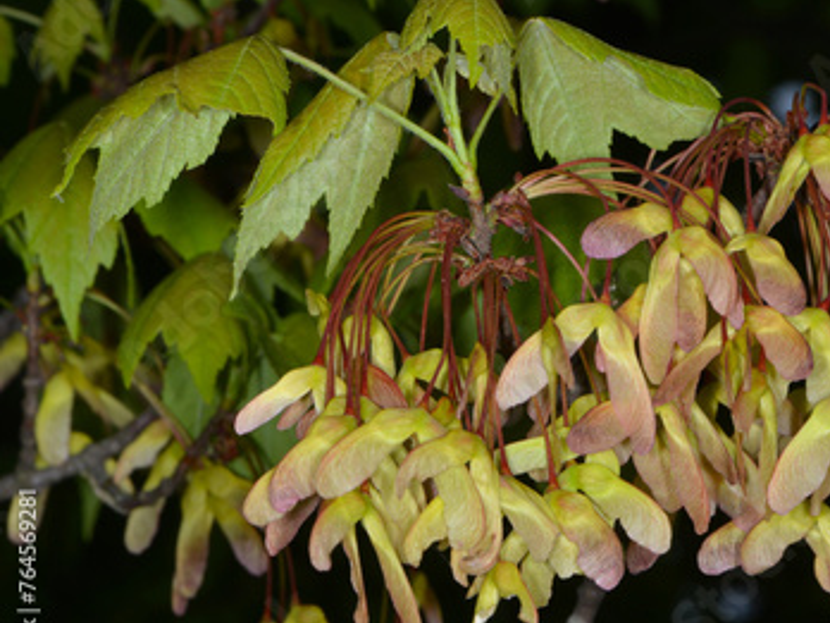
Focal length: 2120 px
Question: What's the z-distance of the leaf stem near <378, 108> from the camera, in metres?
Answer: Depth: 0.374 metres.

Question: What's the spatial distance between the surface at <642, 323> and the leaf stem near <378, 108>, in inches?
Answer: 2.4 inches

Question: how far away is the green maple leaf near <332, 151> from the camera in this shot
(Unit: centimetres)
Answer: The depth is 38.5 centimetres.

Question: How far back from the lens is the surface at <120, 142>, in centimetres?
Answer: I'd say 37.9 centimetres.

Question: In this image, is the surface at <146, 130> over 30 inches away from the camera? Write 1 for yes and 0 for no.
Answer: 0

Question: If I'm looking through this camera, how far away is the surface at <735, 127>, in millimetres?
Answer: 398 millimetres from the camera.

